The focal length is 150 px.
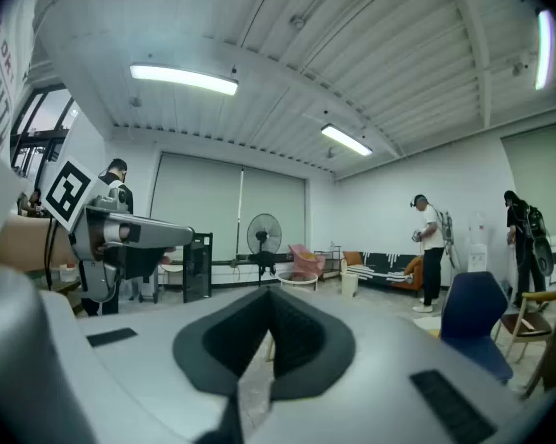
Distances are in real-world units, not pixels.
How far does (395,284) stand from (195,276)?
3.264 metres

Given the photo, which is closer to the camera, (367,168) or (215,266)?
(215,266)

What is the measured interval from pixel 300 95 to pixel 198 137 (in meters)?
2.154

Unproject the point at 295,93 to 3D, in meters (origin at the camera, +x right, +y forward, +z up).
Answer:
(0.257, 1.655, 1.751)

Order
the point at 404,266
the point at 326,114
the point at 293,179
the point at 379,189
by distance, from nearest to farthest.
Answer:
the point at 326,114 → the point at 404,266 → the point at 379,189 → the point at 293,179

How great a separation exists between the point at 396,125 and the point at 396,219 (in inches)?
76.98

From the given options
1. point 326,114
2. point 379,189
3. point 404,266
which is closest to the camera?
point 326,114

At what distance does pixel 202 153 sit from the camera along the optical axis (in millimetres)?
2646

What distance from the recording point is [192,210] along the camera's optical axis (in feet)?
9.162

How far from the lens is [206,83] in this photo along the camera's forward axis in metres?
1.131

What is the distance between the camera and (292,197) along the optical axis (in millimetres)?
3950

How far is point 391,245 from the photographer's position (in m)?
2.965

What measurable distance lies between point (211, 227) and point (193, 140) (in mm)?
1843

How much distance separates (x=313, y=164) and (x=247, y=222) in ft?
7.776

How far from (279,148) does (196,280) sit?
3.033 m

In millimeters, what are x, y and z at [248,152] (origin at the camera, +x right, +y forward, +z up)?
(-655, 3118, 1551)

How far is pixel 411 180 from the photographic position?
2.602 metres

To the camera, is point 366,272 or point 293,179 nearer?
point 366,272

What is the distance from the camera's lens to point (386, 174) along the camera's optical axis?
3.106 meters

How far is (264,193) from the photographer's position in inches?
140.91

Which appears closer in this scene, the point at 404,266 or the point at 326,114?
the point at 326,114

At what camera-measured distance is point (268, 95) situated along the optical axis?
170.3 cm

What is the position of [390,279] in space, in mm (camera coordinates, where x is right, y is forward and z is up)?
(2035, 2318, -1063)
